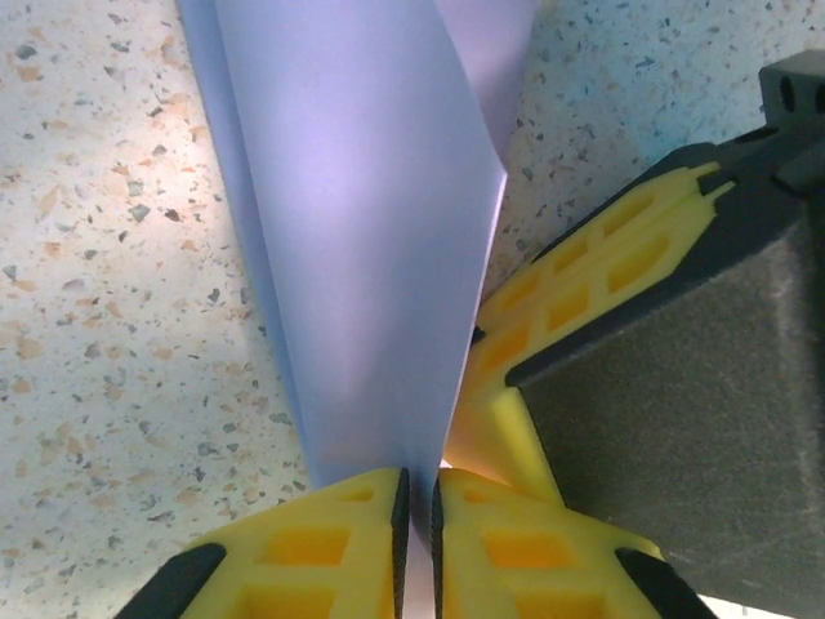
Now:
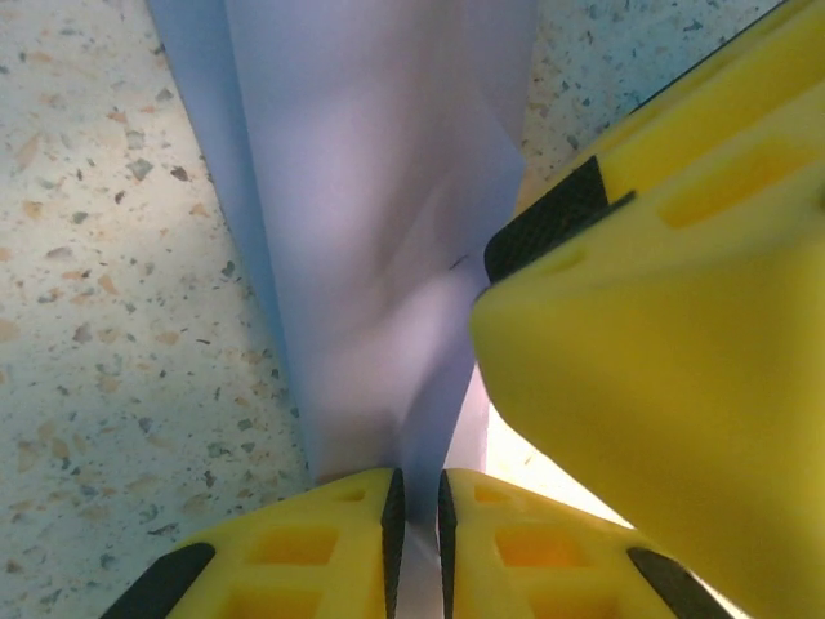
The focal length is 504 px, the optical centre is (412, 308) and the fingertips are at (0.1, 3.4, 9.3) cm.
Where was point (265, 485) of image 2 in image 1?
[248, 480]
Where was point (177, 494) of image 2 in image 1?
[172, 486]
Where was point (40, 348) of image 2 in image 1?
[59, 363]
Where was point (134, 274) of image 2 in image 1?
[135, 300]
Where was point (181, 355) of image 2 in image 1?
[174, 368]
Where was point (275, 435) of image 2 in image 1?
[256, 437]
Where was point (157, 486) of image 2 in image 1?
[155, 479]
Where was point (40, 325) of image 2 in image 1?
[58, 344]
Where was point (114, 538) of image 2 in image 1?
[119, 522]
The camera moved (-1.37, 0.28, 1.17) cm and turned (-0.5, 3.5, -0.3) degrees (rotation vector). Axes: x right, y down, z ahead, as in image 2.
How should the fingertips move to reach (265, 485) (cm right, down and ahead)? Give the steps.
Match in image 1: (248, 480)
Lens distortion: small
Without the rotation = (248, 480) rotated by (0.5, -3.5, 0.3) degrees = (213, 478)
Shift in x = 213 - 265 = -52 px
Pixels from centre = 213 - 412 = -199 px
Depth = (focal length * move right - pixels from centre * move ahead) / shift = (504 * (-1.37) - (-199) * 1.17) / (-52) = (-690.48 - (-232.83)) / (-52) = -457.65 / (-52) = 8.8 cm
Right of the camera = (x - centre x) * depth / focal length = (265 - 412) * 8.8 / 504 = -2.6 cm
Down from the camera = (y - centre y) * depth / focal length = (485 - 308) * 8.8 / 504 = 3.1 cm
Offset = (right, down, depth) - fingertips = (-2.6, 3.1, 8.8) - (0.1, 3.4, 9.3) = (-2.7, -0.3, -0.5) cm
Between the fingers? maybe
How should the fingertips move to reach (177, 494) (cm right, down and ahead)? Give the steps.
Match in image 1: (172, 486)
Lens distortion: small
Without the rotation = (172, 486) rotated by (0.5, -3.5, 0.3) degrees = (133, 485)
Shift in x = 133 - 177 = -44 px
Pixels from centre = 133 - 412 = -279 px
Depth = (focal length * move right - pixels from centre * move ahead) / shift = (504 * (-1.37) - (-279) * 1.17) / (-44) = (-690.48 - (-326.43)) / (-44) = -364.05 / (-44) = 8.3 cm
Right of the camera = (x - centre x) * depth / focal length = (177 - 412) * 8.3 / 504 = -3.9 cm
Down from the camera = (y - centre y) * depth / focal length = (494 - 308) * 8.3 / 504 = 3.1 cm
Offset = (right, down, depth) - fingertips = (-3.9, 3.1, 8.3) - (0.1, 3.4, 9.3) = (-4.0, -0.3, -1.0) cm
Between the fingers? maybe
